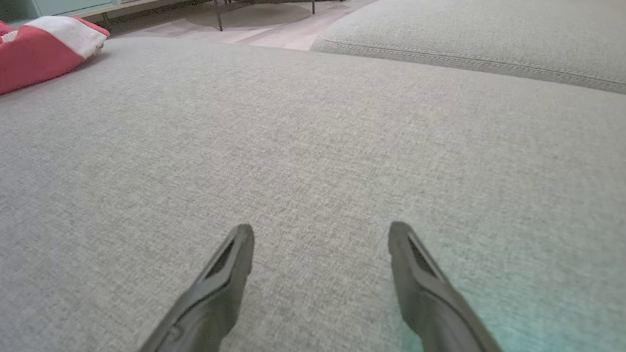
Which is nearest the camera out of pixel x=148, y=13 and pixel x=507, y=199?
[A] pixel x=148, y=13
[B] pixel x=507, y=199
[B] pixel x=507, y=199
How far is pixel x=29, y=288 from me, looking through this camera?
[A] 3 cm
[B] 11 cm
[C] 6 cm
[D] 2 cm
[B] 11 cm
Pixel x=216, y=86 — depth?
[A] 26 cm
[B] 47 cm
[A] 26 cm
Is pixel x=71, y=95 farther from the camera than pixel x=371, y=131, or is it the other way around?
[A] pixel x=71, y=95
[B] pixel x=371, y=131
[A] pixel x=71, y=95
